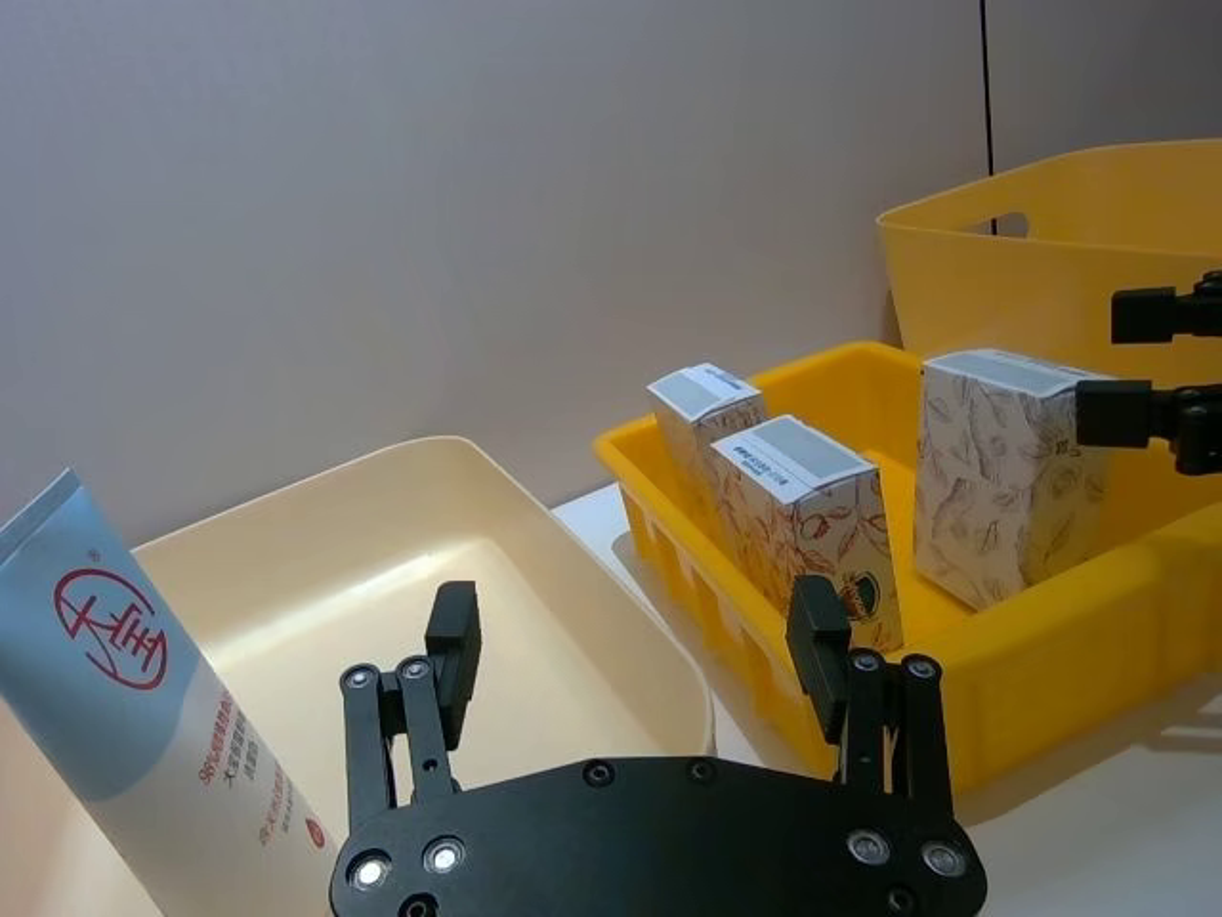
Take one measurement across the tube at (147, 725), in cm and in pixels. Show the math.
Real size ≈ 5.0 cm
Edges: (65, 784), (216, 677)
Size in the image = √((216 − 65)² + (784 − 677)²) = 185 px
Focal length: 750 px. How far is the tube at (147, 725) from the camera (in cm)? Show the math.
Distance from the camera = focal length × real size / size in the image = 750 × 5.0 / 185 = 20.3 cm
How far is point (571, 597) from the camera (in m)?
0.33
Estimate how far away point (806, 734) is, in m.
0.27
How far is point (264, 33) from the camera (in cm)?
37.2
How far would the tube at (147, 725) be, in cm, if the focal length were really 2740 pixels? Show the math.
Distance from the camera = focal length × real size / size in the image = 2740 × 5.0 / 185 = 74.1 cm
